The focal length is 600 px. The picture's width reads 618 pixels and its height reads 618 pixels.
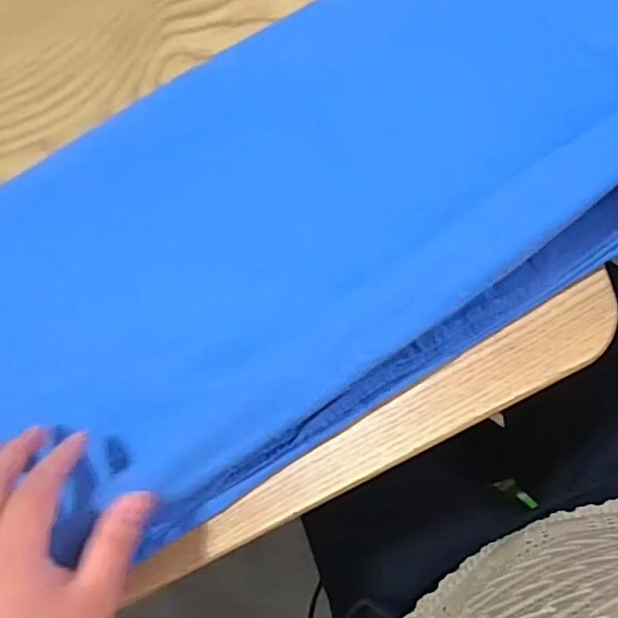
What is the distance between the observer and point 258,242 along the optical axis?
1.217 feet

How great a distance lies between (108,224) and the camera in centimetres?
39.7

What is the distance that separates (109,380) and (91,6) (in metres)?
0.255

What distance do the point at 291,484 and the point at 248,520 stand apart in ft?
0.106

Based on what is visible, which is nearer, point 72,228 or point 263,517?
point 263,517

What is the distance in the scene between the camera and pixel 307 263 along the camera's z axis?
14.20 inches

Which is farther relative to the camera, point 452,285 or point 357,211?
point 357,211

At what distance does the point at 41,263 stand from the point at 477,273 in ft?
0.839

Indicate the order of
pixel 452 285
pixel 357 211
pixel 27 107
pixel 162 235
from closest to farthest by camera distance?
pixel 452 285 → pixel 357 211 → pixel 162 235 → pixel 27 107

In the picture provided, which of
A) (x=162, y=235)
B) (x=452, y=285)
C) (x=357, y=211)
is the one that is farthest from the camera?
(x=162, y=235)

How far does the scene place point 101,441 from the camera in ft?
1.265

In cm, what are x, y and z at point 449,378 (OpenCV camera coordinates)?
(8.5, 4.3, 34.1)

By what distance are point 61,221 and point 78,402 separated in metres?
0.106

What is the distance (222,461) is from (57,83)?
287 millimetres

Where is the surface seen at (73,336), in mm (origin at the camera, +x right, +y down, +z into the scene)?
(-130, 21, 400)

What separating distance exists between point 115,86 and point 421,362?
0.279 m

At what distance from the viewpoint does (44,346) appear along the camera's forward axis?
40.1 centimetres

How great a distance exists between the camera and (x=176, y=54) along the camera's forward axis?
0.450 m

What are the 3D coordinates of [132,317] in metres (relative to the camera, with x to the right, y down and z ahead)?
(-0.096, 0.009, 0.391)

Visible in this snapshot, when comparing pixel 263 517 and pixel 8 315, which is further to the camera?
pixel 8 315

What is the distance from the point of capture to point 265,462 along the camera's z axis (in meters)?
0.354

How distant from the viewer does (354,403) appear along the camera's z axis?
1.132 ft

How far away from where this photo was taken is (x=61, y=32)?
18.90 inches
